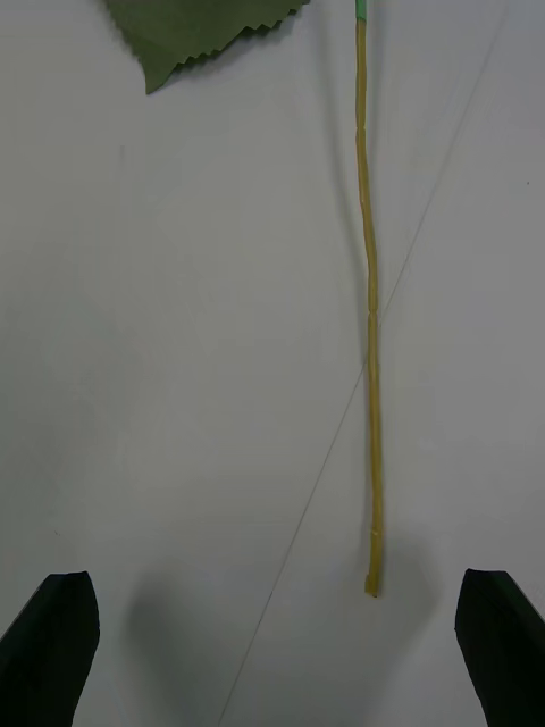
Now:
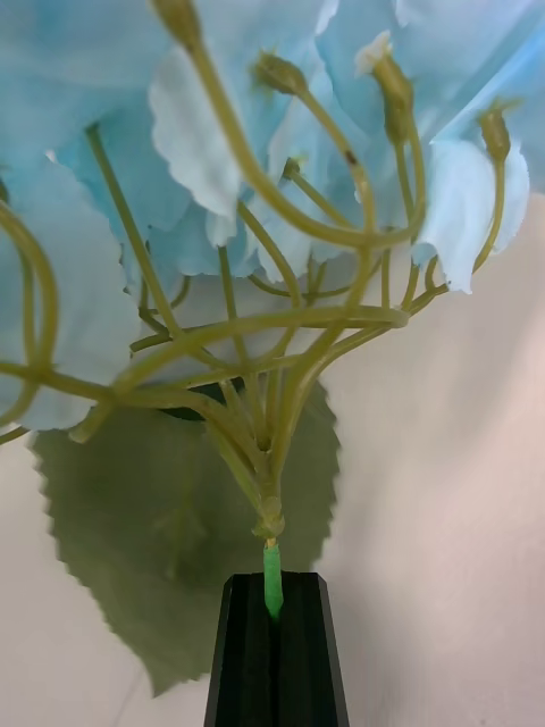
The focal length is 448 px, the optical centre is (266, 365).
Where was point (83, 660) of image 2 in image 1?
out of view
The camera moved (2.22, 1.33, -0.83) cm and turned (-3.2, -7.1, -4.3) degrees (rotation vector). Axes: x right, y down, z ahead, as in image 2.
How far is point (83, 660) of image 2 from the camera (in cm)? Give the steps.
In image 1: out of view, so can't triangulate
Depth ≈ 13.5 cm
